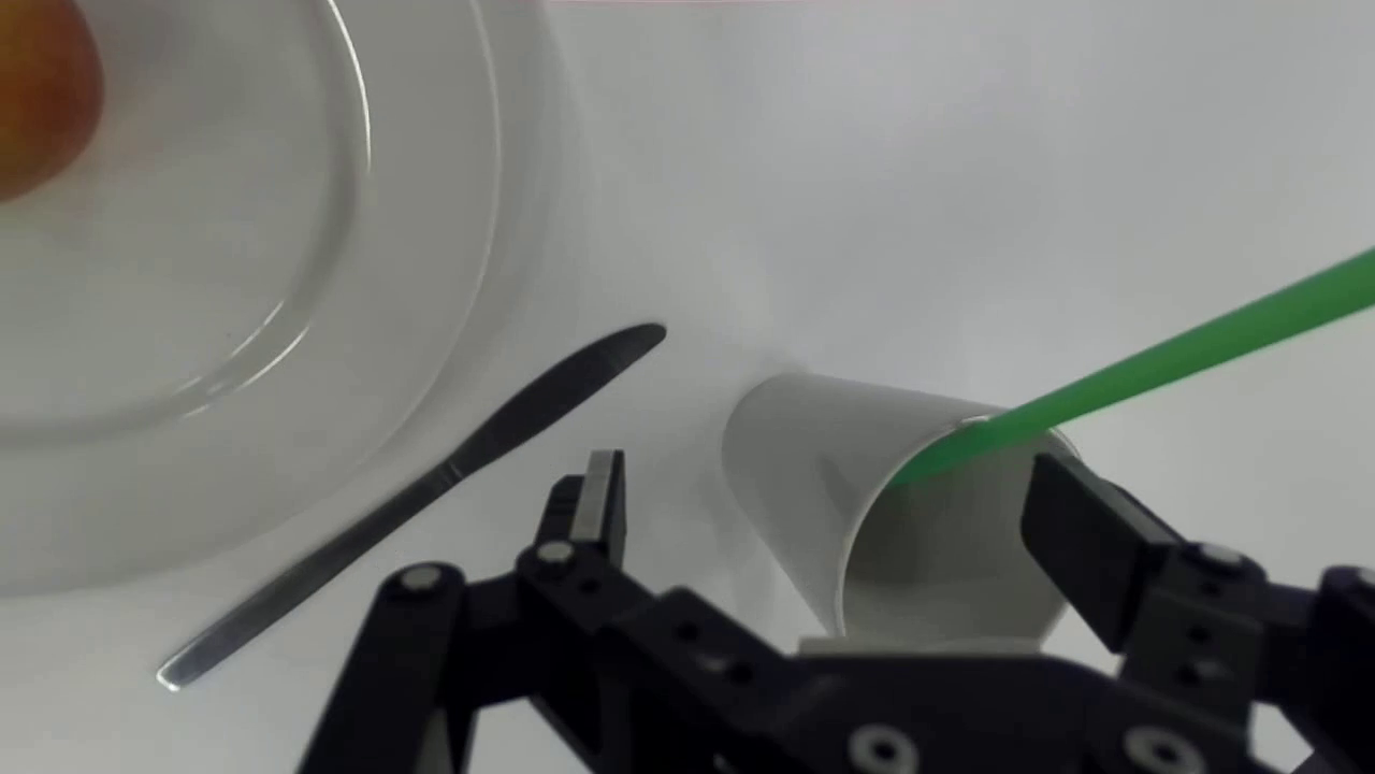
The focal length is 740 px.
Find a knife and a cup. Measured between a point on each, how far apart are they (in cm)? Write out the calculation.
Knife: at (408, 502), depth ≈ 25.5 cm
Cup: at (810, 458), depth ≈ 22.1 cm
Gap in the image plane ≈ 13.4 cm
Depth gap = 25.5 - 22.1 = 3.4 cm
Total distance = √(gap in the image plane² + depth gap²) = √(13.4² + 3.4²) = 13.8 cm
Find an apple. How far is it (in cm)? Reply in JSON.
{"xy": [42, 98], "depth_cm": 15.0}
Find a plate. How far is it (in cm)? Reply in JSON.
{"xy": [429, 215], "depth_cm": 21.7}
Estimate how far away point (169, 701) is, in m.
0.246
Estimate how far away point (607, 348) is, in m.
0.265
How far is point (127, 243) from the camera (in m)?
0.203
